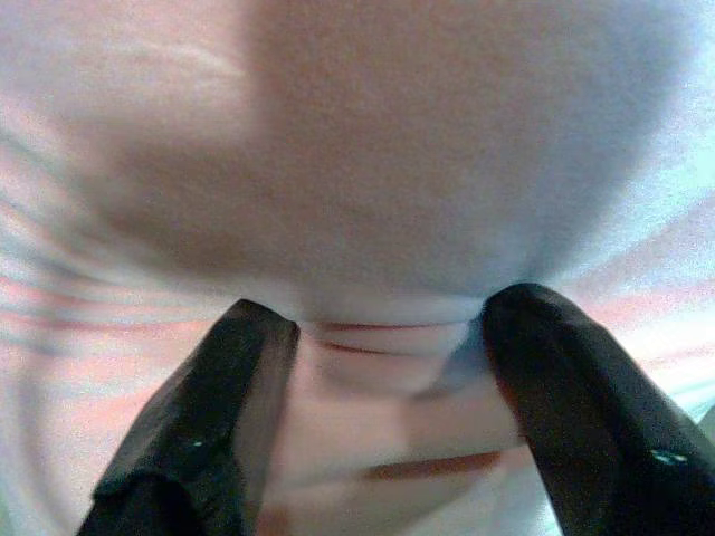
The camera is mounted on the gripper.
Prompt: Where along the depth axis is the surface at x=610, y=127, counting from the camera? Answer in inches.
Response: Depth: 3 in.

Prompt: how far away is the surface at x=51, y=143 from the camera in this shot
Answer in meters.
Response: It's roughly 0.07 m from the lens.

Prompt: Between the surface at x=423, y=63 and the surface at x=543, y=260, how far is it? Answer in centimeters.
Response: They're about 5 cm apart.

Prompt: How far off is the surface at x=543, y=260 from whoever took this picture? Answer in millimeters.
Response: Roughly 86 mm.

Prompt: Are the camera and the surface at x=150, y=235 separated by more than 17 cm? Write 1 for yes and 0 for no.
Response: 0

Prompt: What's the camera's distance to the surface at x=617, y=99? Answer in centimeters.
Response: It's roughly 6 cm from the lens.

